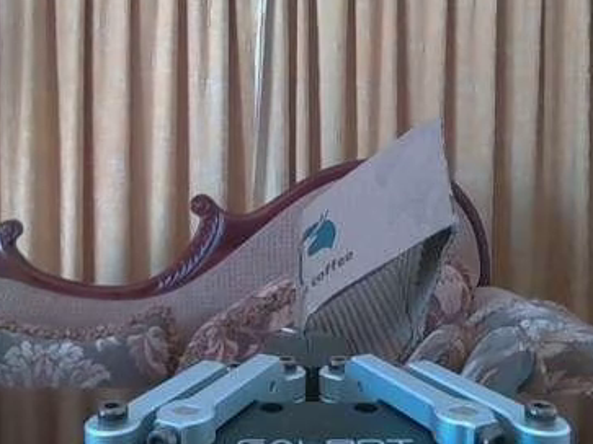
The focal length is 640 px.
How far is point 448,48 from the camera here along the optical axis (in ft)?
7.861

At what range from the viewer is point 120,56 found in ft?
7.501

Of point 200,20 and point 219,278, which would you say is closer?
point 219,278

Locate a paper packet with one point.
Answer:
[373,232]

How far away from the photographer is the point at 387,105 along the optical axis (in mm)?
2380

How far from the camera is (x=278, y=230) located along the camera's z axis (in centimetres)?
180.8

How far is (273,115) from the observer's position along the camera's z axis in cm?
232.1

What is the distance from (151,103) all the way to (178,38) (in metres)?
0.260

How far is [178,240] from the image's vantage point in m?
2.359

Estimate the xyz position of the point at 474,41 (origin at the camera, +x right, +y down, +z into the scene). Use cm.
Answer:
(66.2, -67.4, 237.9)

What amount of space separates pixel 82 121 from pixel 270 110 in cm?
69.2

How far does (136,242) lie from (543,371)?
168.7 centimetres

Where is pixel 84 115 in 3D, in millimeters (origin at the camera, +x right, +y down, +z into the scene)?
(-782, -396, 2315)

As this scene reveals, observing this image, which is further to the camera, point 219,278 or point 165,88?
point 165,88

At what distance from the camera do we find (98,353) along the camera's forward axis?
1.567 meters

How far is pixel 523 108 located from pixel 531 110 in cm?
3.1

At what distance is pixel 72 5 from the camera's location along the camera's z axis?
2.272 metres
